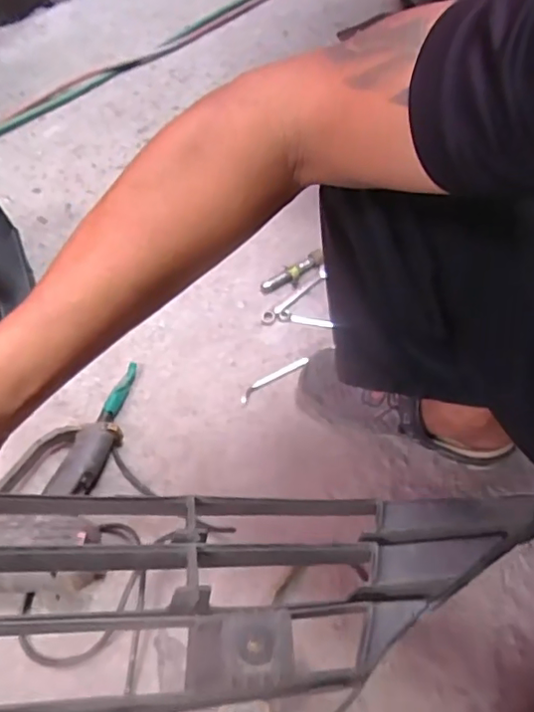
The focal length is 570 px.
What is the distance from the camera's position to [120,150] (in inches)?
39.72

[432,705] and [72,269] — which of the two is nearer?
[72,269]

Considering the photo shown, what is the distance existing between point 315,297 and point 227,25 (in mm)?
679

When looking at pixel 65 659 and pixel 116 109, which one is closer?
pixel 65 659

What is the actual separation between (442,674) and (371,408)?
0.28 m

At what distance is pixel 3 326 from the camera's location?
1.004ft

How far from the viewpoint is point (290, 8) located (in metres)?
1.19

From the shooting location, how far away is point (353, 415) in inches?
27.99

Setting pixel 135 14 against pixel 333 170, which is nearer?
pixel 333 170

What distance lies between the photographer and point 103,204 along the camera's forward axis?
0.33m

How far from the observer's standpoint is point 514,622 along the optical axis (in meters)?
0.62

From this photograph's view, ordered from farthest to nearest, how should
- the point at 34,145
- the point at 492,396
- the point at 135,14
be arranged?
1. the point at 135,14
2. the point at 34,145
3. the point at 492,396

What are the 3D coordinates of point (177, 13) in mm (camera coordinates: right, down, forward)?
(-191, -734, 1192)

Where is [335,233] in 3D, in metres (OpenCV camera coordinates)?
(0.054, -0.096, 0.440)

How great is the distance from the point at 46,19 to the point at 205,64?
36.7cm

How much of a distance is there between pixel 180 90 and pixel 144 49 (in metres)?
0.14

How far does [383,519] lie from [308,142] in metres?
0.25

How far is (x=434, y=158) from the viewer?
0.27 m

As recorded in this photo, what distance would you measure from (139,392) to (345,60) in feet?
1.84

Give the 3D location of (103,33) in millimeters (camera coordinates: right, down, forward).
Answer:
(-338, -670, 1161)

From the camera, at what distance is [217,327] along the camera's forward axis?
808mm

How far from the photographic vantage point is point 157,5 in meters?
1.21

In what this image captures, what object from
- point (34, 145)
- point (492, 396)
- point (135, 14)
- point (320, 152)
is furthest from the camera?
point (135, 14)
